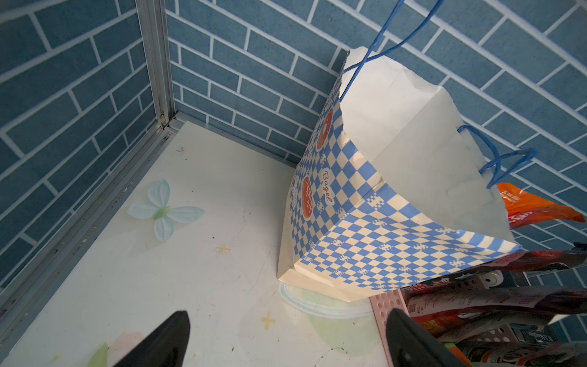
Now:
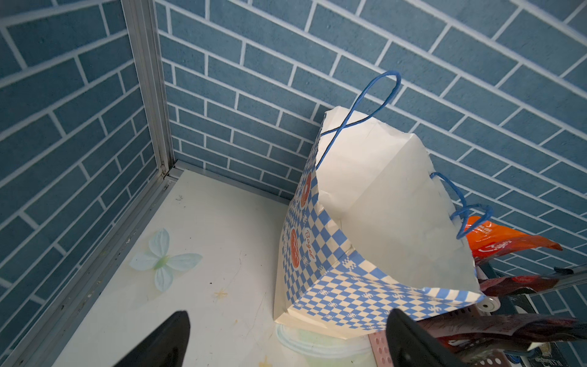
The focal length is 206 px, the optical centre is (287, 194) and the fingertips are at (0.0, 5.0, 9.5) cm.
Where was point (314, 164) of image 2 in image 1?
[337, 98]
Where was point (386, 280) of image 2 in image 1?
[417, 220]
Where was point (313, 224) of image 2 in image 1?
[334, 161]
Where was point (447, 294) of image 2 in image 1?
[481, 240]
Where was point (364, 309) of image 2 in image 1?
[378, 264]
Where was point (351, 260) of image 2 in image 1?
[378, 196]
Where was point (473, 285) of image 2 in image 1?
[508, 236]
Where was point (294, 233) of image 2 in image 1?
[307, 181]
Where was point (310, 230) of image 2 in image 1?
[330, 169]
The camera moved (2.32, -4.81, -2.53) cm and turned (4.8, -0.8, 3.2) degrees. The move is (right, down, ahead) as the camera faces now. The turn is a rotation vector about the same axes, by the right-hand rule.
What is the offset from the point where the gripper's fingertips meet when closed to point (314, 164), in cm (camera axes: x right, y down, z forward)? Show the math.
In image 1: (337, 98)
Lens distortion: small
With the camera's turn undone = (337, 98) rotated by (-4.8, 0.8, -3.2) degrees = (333, 115)
Shift in y = 115 - 164 = -49 px
Pixels from centre = 115 - 194 = -79 px
Depth = (focal length * move down - pixels from centre * move ahead) / shift = (206 * (-4.81) - (-79) * (-2.53)) / (-49) = (-990.86 - 199.87) / (-49) = -1190.73 / (-49) = 24.3 cm
Right of the camera ≈ 3.2 cm
Down from the camera ≈ -3.3 cm
Offset = (right, down, depth) - fingertips = (3.2, -3.3, 24.3) - (0.0, 5.0, 9.5) = (3.2, -8.3, 14.8) cm
If I closed now, would that point be between the fingertips? no
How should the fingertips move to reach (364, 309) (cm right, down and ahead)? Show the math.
In image 1: (378, 264)
Lens distortion: small, but non-square pixels can throw off triangulation
Depth ≈ 26.6 cm
Right of the camera ≈ 10.0 cm
Down from the camera ≈ 13.9 cm
Offset = (right, down, depth) - fingertips = (10.0, 13.9, 26.6) - (0.0, 5.0, 9.5) = (10.0, 8.9, 17.1) cm
If I closed now, would that point be between the fingertips? no
